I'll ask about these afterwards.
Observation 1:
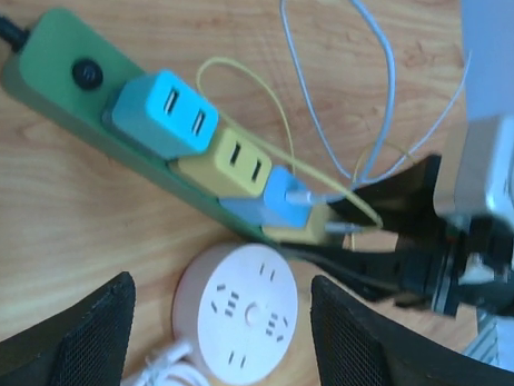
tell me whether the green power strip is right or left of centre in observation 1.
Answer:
Left.
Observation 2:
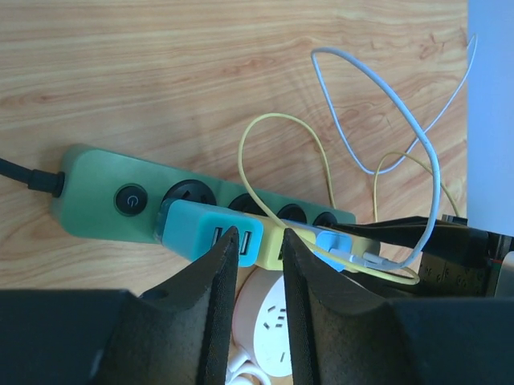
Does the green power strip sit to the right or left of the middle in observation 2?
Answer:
Left.
